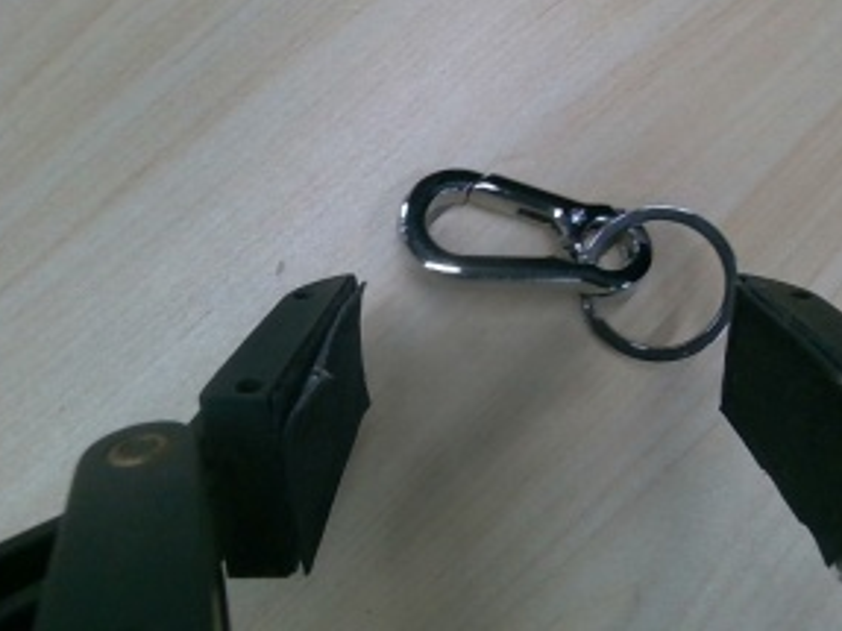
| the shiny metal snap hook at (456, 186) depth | 122 millimeters |
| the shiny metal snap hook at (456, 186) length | 48 millimeters |
